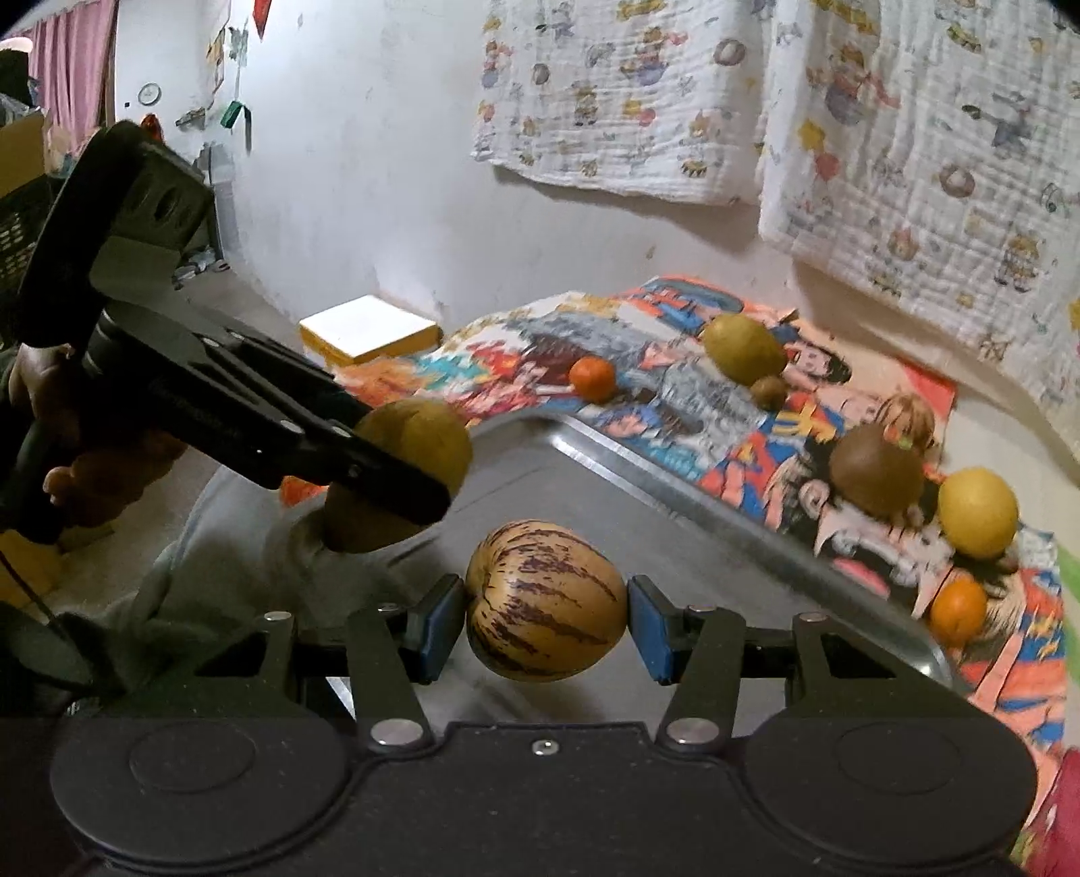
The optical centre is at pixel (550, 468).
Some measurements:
Locate the striped melon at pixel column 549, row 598 in 3D relative to the camera. Output x, y, z in mm, where the axes are x right, y down, z forward.
(0, 31, 116)
In the camera's frame, with x right, y down, z forward, what is the (x, y, z) position of the lemon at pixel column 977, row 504 in mm?
(260, 24, 223)
